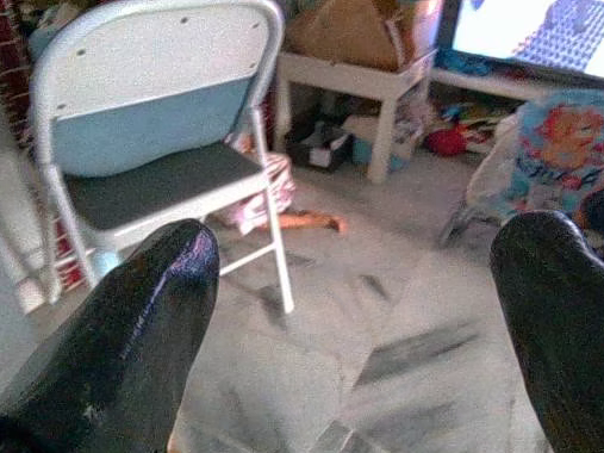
The distance from the camera to the spot at pixel (285, 347) is 1094 mm.
The camera's distance to the spot at pixel (150, 28) comes out to 665 mm.
The spot at pixel (336, 430) has a depth from the camera of 931 mm.
Of the spot at pixel (124, 87) and the spot at pixel (303, 292), the more remote from the camera is the spot at pixel (303, 292).
